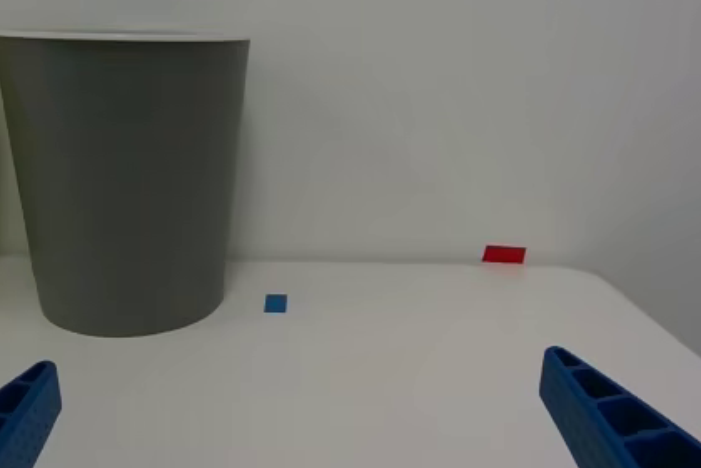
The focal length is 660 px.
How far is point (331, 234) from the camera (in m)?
0.69
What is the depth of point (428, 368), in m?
0.48
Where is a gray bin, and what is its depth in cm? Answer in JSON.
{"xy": [127, 176], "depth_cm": 47.0}
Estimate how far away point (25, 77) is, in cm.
45.0
